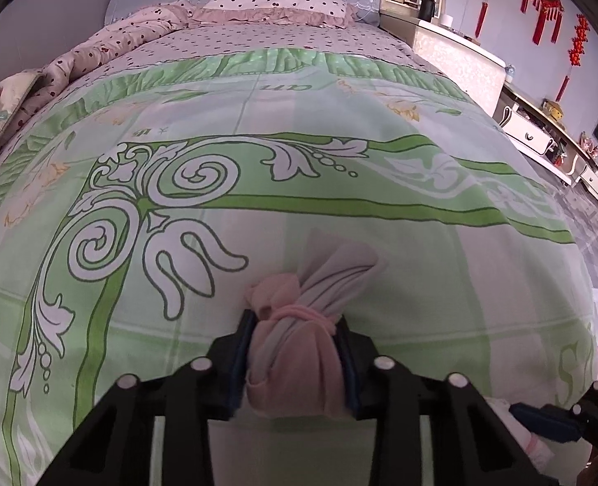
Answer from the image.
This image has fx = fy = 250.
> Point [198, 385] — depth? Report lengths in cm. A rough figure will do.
6
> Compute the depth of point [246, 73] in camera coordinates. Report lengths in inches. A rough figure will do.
13
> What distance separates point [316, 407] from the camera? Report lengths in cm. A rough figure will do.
8
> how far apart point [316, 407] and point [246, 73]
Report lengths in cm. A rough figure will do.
43
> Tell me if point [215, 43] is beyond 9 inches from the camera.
yes
